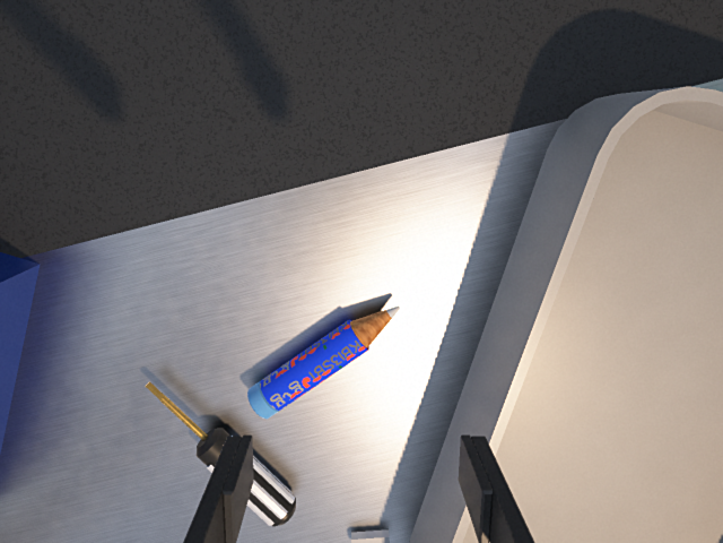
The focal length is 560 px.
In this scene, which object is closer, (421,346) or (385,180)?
(385,180)

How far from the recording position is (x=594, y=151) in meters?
0.214

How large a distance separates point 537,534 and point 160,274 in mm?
247

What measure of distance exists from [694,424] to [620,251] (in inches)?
4.25

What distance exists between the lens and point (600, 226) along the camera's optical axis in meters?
0.269

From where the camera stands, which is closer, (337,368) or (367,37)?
(367,37)

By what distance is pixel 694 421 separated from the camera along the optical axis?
29.8 centimetres

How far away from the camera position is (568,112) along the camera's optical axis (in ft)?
0.848

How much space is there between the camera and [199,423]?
292 mm

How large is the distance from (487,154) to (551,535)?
21.4cm

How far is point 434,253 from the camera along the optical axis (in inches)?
10.76

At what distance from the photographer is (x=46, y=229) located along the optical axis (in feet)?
0.866

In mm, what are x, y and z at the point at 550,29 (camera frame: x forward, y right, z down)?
(249, 84, -107)

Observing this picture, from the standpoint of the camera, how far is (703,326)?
0.934 feet

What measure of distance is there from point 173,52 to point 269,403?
0.166m

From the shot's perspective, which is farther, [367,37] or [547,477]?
[547,477]

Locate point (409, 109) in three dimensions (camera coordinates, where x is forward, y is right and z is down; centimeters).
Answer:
(25.6, 2.2, -7.4)
